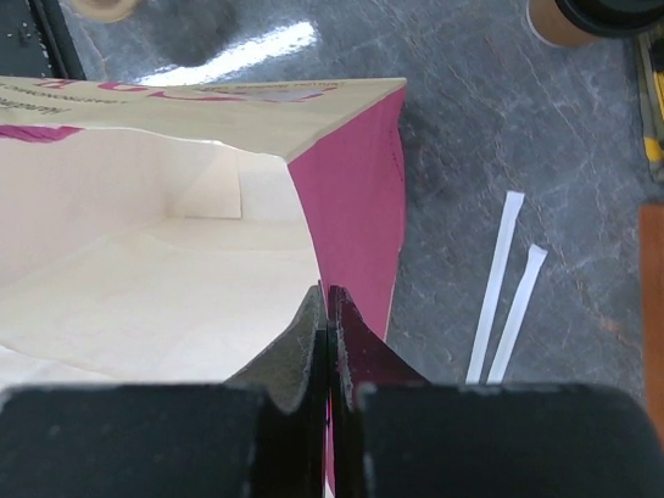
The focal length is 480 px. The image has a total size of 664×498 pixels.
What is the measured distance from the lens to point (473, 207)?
404 millimetres

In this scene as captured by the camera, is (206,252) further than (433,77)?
No

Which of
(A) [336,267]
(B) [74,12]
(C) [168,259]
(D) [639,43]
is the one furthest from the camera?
(B) [74,12]

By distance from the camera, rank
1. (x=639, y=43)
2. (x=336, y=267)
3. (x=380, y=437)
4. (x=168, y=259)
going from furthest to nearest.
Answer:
(x=639, y=43)
(x=168, y=259)
(x=336, y=267)
(x=380, y=437)

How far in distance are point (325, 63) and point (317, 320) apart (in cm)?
32.4

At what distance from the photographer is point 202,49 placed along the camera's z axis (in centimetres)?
39.4

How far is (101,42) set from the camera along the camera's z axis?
0.40 metres

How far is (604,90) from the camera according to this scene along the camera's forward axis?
0.38m

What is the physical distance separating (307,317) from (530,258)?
33.8 cm

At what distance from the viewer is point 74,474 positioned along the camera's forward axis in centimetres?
3.1

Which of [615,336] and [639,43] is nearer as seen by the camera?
[639,43]

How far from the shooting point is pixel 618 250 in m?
0.40

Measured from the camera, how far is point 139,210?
0.35 metres

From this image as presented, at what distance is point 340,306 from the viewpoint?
125mm

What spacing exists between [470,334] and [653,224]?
0.17 meters

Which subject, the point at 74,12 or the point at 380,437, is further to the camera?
the point at 74,12

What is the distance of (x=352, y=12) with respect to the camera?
0.38 m

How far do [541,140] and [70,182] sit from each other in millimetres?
351

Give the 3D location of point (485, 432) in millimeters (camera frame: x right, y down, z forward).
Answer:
(10, 12, 32)

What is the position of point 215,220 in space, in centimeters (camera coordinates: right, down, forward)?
(-9.4, -2.3, 38.5)

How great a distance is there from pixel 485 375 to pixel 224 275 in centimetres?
25.3

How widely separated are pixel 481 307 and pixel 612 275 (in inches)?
4.51

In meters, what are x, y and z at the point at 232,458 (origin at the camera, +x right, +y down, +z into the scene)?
(-0.007, 0.014, 0.032)
